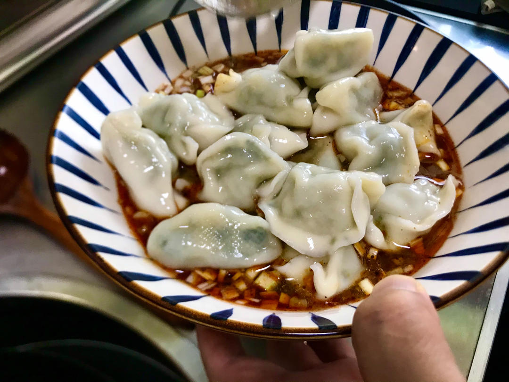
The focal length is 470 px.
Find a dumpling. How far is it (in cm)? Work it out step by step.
Position in the image: (212, 239)
Edges: (148, 238), (280, 241)
Size in the image = sqrt((280 - 148)**2 + (241 - 238)**2) = 132 px
Real size ~ 5.7 cm
Depth = focal length * real size / size in the image = 470 * 5.7 / 132 = 20.3 cm
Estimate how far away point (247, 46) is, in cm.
28.6
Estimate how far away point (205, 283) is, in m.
0.193
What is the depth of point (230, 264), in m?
0.198
